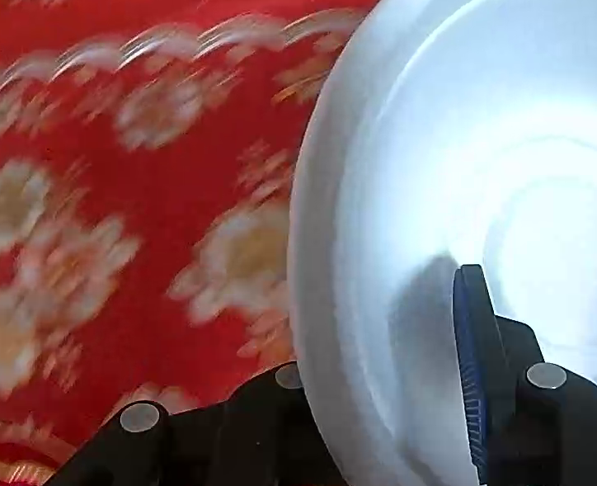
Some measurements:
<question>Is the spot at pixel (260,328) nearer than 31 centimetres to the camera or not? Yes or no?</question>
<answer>Yes</answer>
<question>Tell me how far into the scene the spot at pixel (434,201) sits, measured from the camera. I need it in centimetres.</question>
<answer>About 10.9 centimetres</answer>
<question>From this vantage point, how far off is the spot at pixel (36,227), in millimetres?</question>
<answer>About 259 millimetres</answer>
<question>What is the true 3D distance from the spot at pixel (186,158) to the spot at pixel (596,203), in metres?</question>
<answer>About 0.198 metres</answer>
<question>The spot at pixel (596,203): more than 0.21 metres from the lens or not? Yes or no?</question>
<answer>No</answer>
